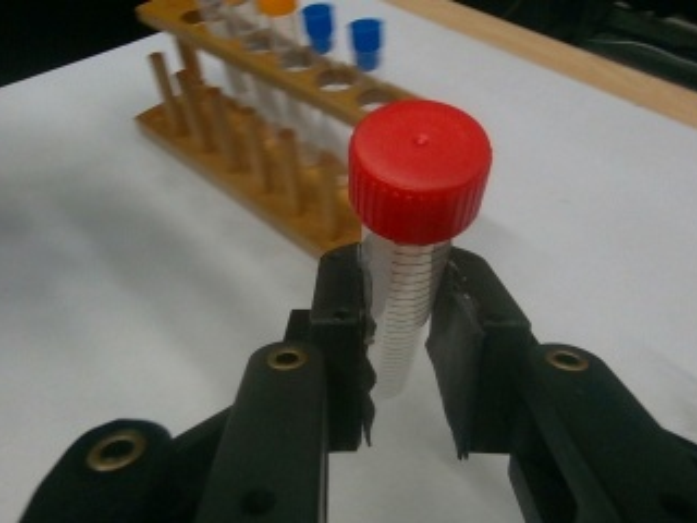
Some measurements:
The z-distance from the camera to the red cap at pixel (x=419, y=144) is 6 cm.
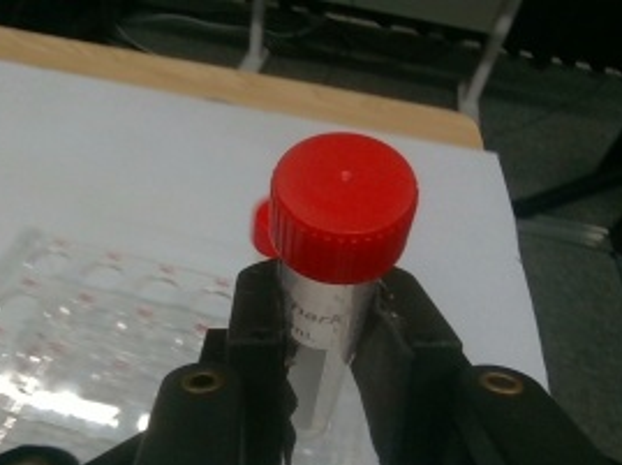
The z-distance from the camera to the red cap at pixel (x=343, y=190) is 6 cm.
